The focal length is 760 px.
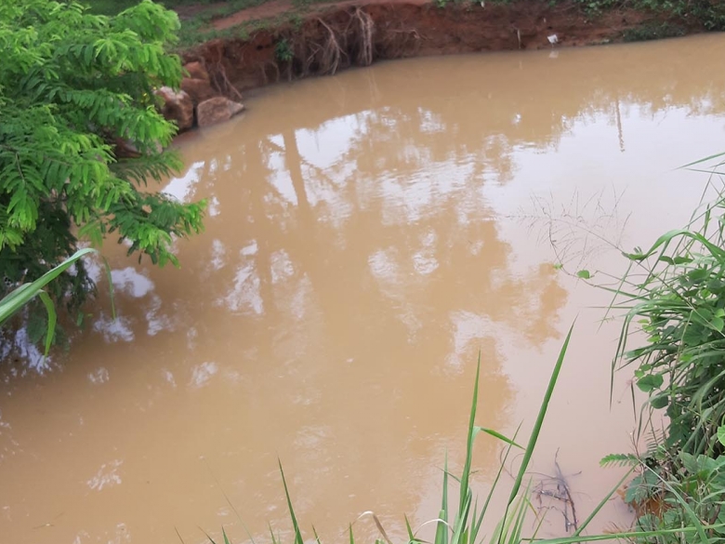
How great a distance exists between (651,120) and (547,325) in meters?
3.95

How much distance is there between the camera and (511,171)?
21.6 feet

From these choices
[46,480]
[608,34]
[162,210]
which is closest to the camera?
[46,480]

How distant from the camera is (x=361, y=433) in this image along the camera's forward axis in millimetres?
3809

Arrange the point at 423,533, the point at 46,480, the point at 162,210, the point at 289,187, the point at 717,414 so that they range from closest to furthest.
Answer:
the point at 717,414, the point at 423,533, the point at 46,480, the point at 162,210, the point at 289,187

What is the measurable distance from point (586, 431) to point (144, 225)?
2633 mm

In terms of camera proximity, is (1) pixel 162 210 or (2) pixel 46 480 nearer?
(2) pixel 46 480

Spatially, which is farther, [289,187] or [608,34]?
[608,34]

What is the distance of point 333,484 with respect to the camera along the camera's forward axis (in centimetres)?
353

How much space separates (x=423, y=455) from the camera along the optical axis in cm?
359

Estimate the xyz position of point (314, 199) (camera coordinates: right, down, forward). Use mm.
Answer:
(-422, -643, 6732)

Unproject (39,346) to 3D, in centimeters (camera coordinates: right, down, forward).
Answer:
(-205, 47, 492)

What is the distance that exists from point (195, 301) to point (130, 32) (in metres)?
1.83

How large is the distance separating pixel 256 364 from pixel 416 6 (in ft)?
24.6

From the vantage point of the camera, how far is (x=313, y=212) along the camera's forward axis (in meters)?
6.45

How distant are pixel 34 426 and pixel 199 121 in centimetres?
538

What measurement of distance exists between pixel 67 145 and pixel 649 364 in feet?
10.1

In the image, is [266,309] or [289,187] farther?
[289,187]

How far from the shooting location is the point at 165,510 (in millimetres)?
3575

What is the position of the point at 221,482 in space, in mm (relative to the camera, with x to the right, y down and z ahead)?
(-666, 995, 3665)

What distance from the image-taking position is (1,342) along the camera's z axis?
16.3ft

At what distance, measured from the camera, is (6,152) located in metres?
3.95

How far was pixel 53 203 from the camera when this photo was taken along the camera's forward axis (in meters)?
4.50
